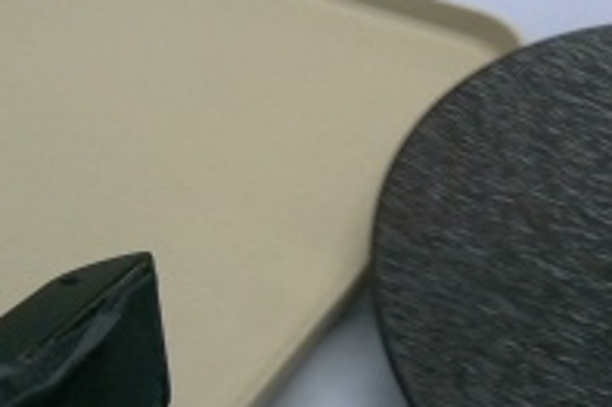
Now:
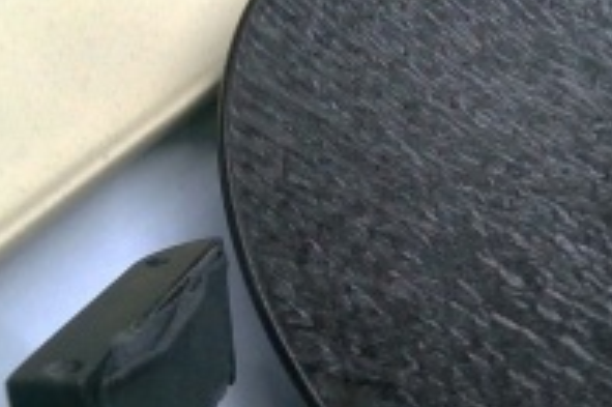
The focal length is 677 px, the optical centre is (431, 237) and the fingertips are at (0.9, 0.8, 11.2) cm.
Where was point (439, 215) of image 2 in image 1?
[589, 316]
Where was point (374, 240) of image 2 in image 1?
[527, 352]
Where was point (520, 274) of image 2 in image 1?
out of view
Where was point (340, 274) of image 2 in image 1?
[498, 389]
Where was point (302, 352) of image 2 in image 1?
out of view
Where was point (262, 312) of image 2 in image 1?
out of view
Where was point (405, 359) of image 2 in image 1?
out of view
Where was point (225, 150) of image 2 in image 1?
[379, 309]
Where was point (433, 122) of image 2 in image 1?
[565, 235]
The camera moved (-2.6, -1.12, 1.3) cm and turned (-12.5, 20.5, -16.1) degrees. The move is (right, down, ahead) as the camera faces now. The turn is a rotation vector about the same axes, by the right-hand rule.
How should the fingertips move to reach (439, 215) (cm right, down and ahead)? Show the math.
Match in image 1: (589, 316)
Lens distortion: small
Corrected for the turn = (589, 316) rotated by (12.5, -20.5, 16.1) degrees = (339, 174)
Shift in x = 339 − 439 = -100 px
Pixels from centre = 339 − 431 = -92 px
Depth = (focal length × move right − pixels from centre × move ahead) / shift = (677 × (-2.6) − (-92) × 1.3) / (-100) = (-1760.2 − (-119.6)) / (-100) = -1640.6 / (-100) = 16.4 cm
Right of the camera = (x − centre x) × depth / focal length = (439 − 431) × 16.4 / 677 = 0.2 cm
Down from the camera = (y − centre y) × depth / focal length = (215 − 237) × 16.4 / 677 = -0.5 cm
From the fingertips = (right, down, depth) − fingertips = (0.2, -0.5, 16.4) − (0.9, 0.8, 11.2) = (-0.7, -1.3, 5.2) cm
Would the fingertips close on that exact spot? no
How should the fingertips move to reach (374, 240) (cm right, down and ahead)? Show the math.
Match in image 1: (527, 352)
Lens distortion: small
Corrected for the turn = (527, 352) rotated by (12.5, -20.5, 16.1) degrees = (269, 192)
Shift in x = 269 − 374 = -105 px
Pixels from centre = 269 − 431 = -162 px
Depth = (focal length × move right − pixels from centre × move ahead) / shift = (677 × (-2.6) − (-162) × 1.3) / (-105) = (-1760.2 − (-210.6)) / (-105) = -1549.6 / (-105) = 14.8 cm
Right of the camera = (x − centre x) × depth / focal length = (374 − 431) × 14.8 / 677 = -1.2 cm
Down from the camera = (y − centre y) × depth / focal length = (240 − 237) × 14.8 / 677 = 0.1 cm
From the fingertips = (right, down, depth) − fingertips = (-1.2, 0.1, 14.8) − (0.9, 0.8, 11.2) = (-2.1, -0.7, 3.6) cm
Would the fingertips close on that exact spot? no
